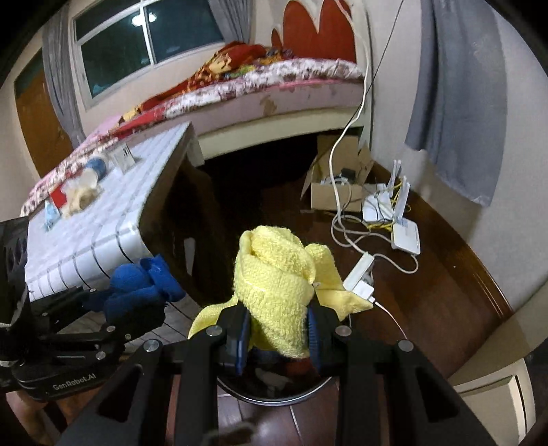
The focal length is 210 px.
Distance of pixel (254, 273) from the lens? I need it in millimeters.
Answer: About 102 mm.
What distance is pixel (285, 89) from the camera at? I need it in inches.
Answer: About 24.3 in.
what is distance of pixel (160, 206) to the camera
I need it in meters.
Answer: About 0.234 m.
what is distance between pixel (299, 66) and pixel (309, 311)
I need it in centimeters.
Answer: About 85.1 cm.
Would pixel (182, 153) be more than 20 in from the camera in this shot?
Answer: No.
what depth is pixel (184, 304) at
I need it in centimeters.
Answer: About 28.1 cm.
